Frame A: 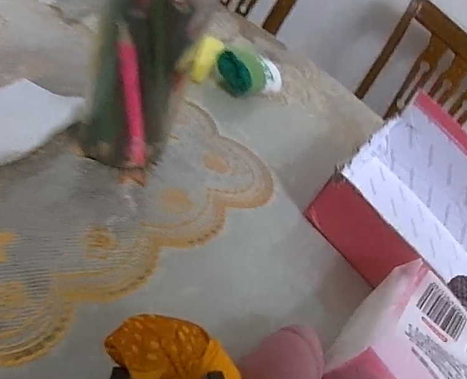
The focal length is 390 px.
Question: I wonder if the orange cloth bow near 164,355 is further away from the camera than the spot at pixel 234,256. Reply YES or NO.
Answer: NO

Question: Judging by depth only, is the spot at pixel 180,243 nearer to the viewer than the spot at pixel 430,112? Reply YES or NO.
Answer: YES

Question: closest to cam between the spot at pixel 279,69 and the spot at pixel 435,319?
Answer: the spot at pixel 435,319

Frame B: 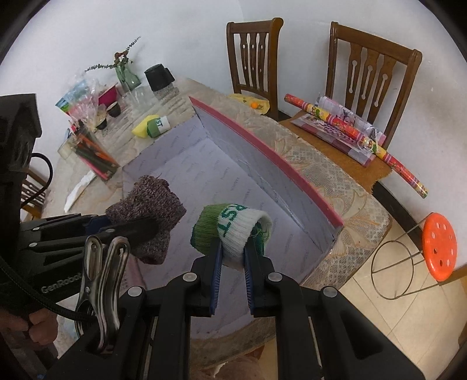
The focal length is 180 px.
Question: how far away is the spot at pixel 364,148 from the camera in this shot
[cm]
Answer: 54.8 centimeters

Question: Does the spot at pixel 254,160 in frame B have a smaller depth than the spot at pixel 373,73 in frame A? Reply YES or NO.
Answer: YES

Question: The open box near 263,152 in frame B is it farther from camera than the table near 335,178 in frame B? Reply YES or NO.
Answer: NO

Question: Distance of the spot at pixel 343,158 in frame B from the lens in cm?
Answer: 55.5 centimeters

